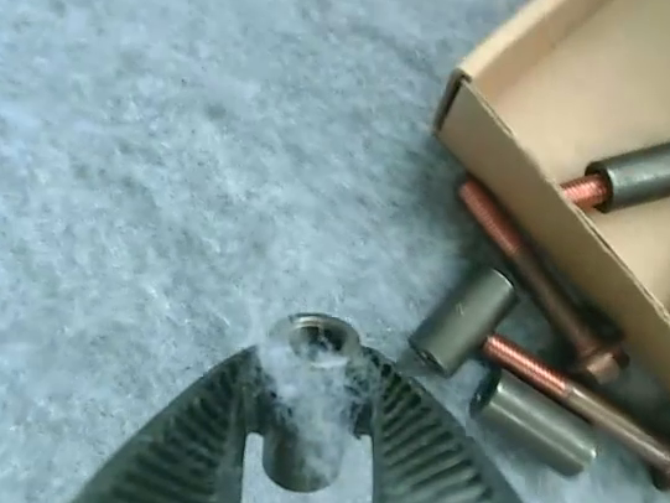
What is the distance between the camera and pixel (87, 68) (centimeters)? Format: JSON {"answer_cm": 19.8}
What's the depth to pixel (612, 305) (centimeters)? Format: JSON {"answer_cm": 16.6}
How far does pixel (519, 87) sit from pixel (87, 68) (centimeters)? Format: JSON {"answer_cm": 15.2}
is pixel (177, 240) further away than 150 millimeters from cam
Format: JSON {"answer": true}
